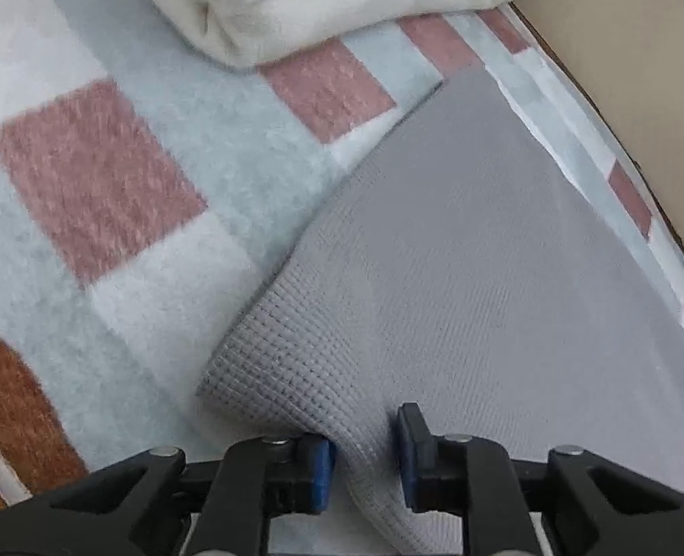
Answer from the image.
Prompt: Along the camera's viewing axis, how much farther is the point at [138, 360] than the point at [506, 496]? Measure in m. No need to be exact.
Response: 0.07 m

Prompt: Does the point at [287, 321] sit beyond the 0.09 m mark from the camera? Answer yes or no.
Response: Yes

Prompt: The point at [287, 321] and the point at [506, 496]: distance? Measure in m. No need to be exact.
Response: 0.08 m

